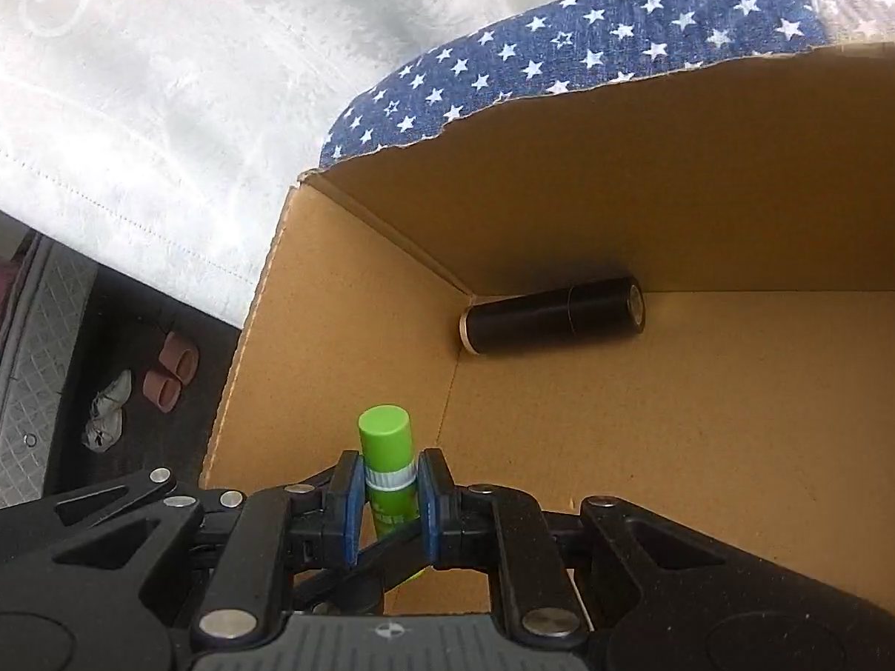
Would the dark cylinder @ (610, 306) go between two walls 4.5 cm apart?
yes
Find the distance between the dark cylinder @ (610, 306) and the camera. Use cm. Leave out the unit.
19
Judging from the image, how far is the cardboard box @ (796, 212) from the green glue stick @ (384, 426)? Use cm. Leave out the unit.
13
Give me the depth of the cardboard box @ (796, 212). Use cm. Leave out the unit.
12
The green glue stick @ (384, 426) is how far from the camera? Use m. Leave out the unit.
0.12
